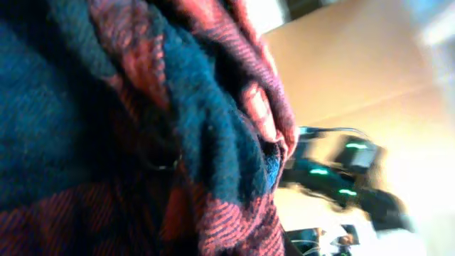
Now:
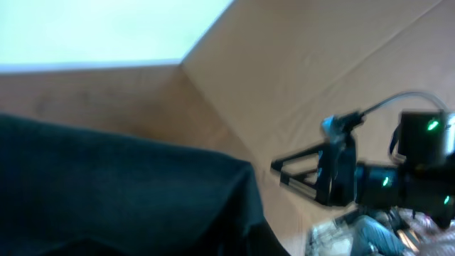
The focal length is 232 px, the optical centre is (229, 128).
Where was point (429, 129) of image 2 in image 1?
[350, 146]
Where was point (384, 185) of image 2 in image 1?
[311, 172]
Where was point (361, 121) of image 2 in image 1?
[317, 135]
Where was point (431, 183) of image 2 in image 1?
[341, 180]
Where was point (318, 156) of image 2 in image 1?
moved
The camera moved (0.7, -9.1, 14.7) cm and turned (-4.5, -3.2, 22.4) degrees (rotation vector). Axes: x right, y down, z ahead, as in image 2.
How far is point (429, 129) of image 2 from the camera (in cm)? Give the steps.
Match in image 1: (350, 146)
Lens distortion: small
With the camera's turn undone = (350, 146) rotated by (4.5, 3.2, -22.4) degrees = (361, 77)
Shift in x = 361 - 429 = -68 px
Pixels from centre = 361 - 229 = 132 px
Depth = (focal length * move right - pixels from centre * move ahead) / shift = (232 * 0.7 - 132 * 14.7) / (-68) = (162.4 - 1940.4) / (-68) = -1778 / (-68) = 26.1 cm
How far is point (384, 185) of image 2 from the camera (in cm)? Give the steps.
Match in image 1: (311, 172)
Lens distortion: small
With the camera's turn undone = (311, 172) rotated by (4.5, 3.2, -22.4) degrees = (332, 117)
Shift in y = 117 - 185 = -68 px
Pixels from centre = 117 - 128 = -11 px
Depth = (focal length * move down - pixels from centre * move ahead) / shift = (232 * (-9.1) - (-11) * 14.7) / (-68) = (-2111.2 - (-161.7)) / (-68) = -1949.5 / (-68) = 28.7 cm
